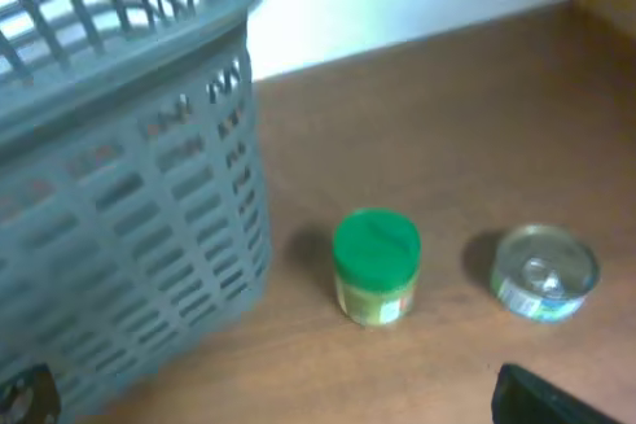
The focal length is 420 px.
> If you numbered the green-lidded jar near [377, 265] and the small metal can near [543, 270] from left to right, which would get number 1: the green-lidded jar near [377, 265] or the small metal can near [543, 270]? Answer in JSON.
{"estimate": "the green-lidded jar"}
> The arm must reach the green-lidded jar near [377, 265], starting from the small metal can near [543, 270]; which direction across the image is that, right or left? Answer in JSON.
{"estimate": "left"}
